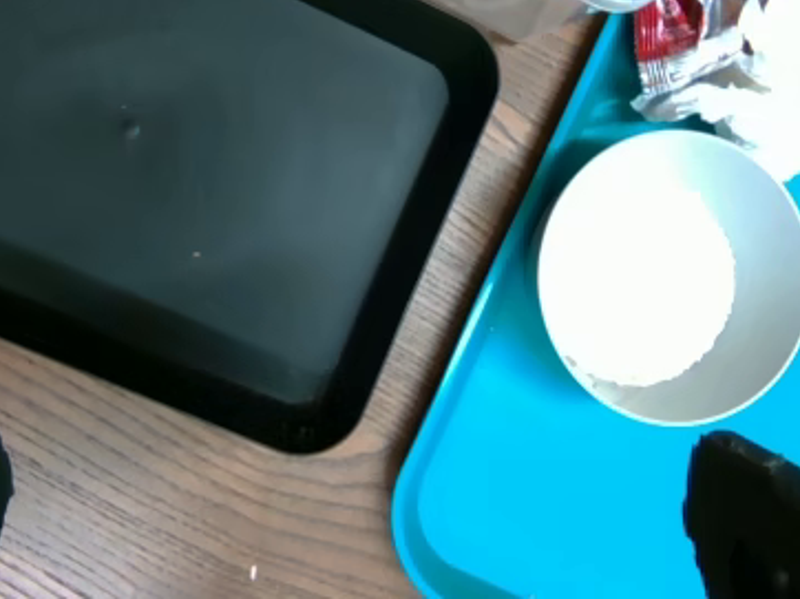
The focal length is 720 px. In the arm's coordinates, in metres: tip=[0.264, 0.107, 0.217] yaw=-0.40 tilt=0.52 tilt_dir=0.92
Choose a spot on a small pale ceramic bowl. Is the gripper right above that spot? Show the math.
Small pale ceramic bowl: pixel (672, 160)
Going straight down, the gripper lands at: (276, 303)
Offset right in the image ≈ 0.174 m
Offset up in the image ≈ 0.065 m
Image right, in the arm's axes = (cos(yaw), sin(yaw)) = (cos(-0.40), sin(-0.40)) = (0.921, -0.389)
Image up, in the arm's axes = (-sin(yaw), cos(yaw)) = (0.389, 0.921)
Move = offset right × image right + offset up × image up = 0.174 × (0.921, -0.389) + 0.065 × (0.389, 0.921) = (0.186, -0.008) m
Goal = tip + move = (0.264, 0.107) + (0.186, -0.008) = (0.450, 0.099) m
Length of the move = √(0.186² + (-0.008)²) = 0.186 m
Lined up (within 0.02 m)? 0.186 ≥ 0.02, so no
